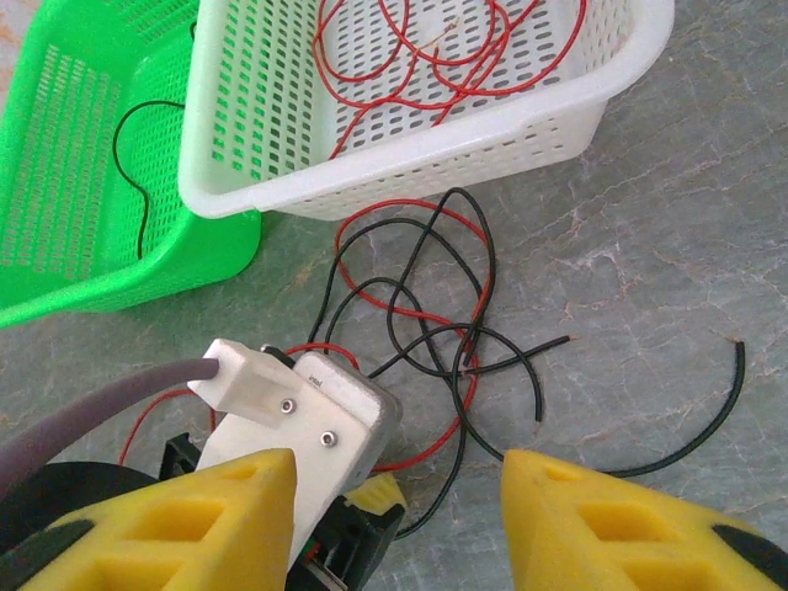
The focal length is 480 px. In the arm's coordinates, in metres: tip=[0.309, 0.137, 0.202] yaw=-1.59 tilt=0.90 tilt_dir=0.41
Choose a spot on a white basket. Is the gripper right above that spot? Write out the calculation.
White basket: at (264, 126)
Spot straight below the gripper: (564, 464)
Gap right in the image ≈ -0.168 m
Gap up in the image ≈ 0.225 m
Image right, in the arm's axes = (cos(yaw), sin(yaw)) = (cos(-1.59), sin(-1.59)) = (-0.019, -1.000)
Image up, in the arm's axes = (-sin(yaw), cos(yaw)) = (1.000, -0.019)
Move = gap right × image right + gap up × image up = -0.168 × (-0.019, -1.000) + 0.225 × (1.000, -0.019) = (0.228, 0.164) m
Goal = tip + move = (0.309, 0.137) + (0.228, 0.164) = (0.537, 0.301) m
Length of the move = √(0.228² + 0.164²) = 0.281 m
Lined up (within 0.02 m)? 0.281 ≥ 0.02, so no
